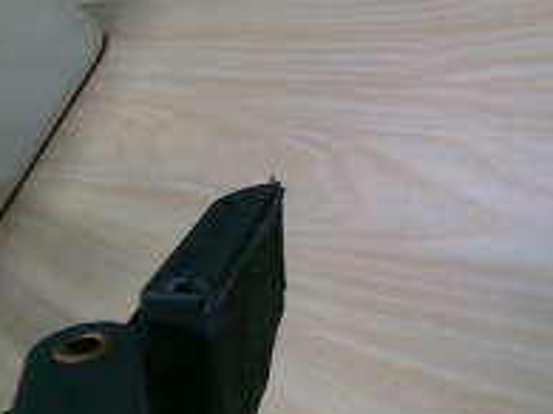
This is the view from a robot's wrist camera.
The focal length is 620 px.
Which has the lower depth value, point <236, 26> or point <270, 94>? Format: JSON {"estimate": "point <270, 94>"}
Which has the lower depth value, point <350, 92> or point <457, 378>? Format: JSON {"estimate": "point <457, 378>"}
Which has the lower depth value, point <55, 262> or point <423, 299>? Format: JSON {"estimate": "point <423, 299>"}
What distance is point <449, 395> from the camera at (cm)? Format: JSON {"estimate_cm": 17.1}
